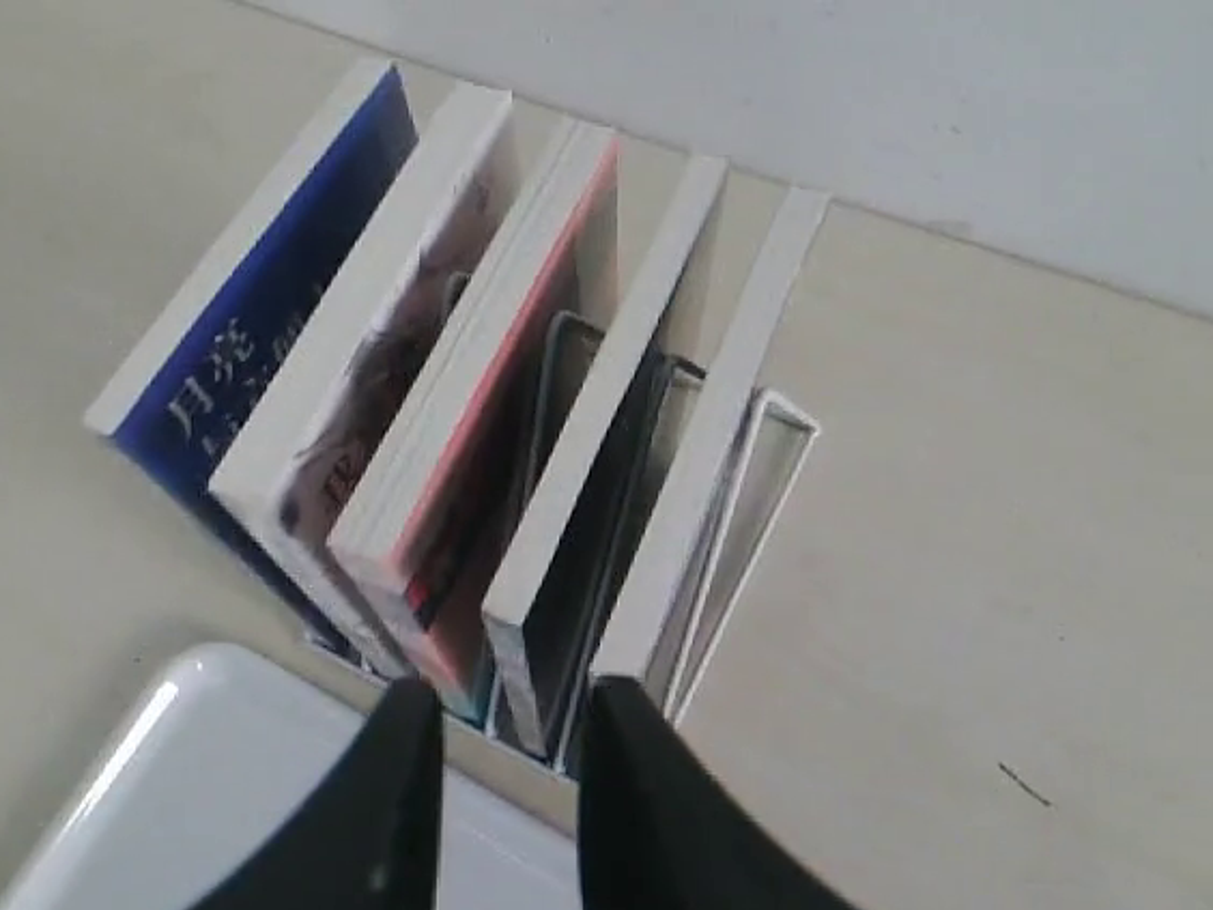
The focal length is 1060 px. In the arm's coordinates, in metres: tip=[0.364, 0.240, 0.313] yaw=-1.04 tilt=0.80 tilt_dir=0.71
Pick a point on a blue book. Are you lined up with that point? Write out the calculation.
Blue book: pixel (257, 325)
Going straight down, the gripper lands at: (649, 898)
Offset right in the picture ≈ -0.090 m
Offset up in the picture ≈ 0.134 m
Picture right, in the arm's axes = (cos(yaw), sin(yaw)) = (cos(-1.04), sin(-1.04)) = (0.506, -0.862)
Picture up, in the arm's axes = (-sin(yaw), cos(yaw)) = (0.862, 0.506)
Move = offset right × picture right + offset up × picture up = -0.090 × (0.506, -0.862) + 0.134 × (0.862, 0.506) = (0.070, 0.145) m
Goal = tip + move = (0.364, 0.240) + (0.070, 0.145) = (0.434, 0.385) m
Distance to move = √(0.070² + 0.145²) = 0.161 m
Lined up (within 0.02 m)? 0.161 ≥ 0.02, so no
